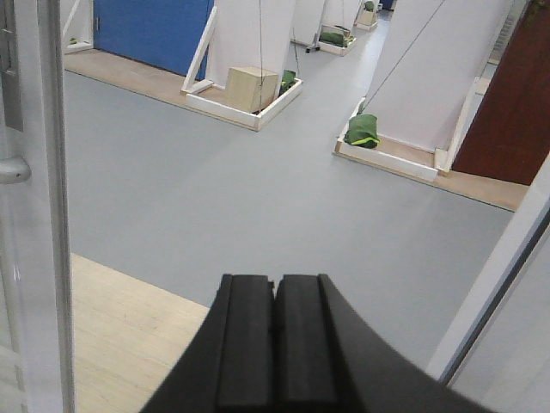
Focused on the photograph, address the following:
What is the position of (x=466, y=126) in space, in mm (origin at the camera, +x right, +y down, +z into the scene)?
(1244, -415, 2716)

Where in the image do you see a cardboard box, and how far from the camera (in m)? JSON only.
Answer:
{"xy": [253, 89], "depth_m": 2.686}

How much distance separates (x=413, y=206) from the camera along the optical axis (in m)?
2.234

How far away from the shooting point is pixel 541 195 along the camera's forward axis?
0.371 m

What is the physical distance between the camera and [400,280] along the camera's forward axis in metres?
1.687

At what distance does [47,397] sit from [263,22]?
2.665 meters

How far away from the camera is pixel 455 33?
257.1cm

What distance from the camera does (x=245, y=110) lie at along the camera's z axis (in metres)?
2.750

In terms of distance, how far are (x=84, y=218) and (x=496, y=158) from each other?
7.763 feet

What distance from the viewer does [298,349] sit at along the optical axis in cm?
8.3

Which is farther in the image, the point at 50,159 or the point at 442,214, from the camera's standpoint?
the point at 442,214

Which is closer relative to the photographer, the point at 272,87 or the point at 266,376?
the point at 266,376

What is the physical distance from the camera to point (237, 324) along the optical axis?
8.9 cm

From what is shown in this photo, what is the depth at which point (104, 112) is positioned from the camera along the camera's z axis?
98.53 inches

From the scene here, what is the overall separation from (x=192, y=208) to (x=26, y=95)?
4.589 ft

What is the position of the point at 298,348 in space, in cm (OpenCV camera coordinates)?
(0.5, 3.1, 8.3)

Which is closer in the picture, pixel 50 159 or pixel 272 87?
pixel 50 159

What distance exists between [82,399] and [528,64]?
260.8 centimetres

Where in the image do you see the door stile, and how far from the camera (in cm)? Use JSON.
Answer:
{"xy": [43, 214], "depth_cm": 51.1}
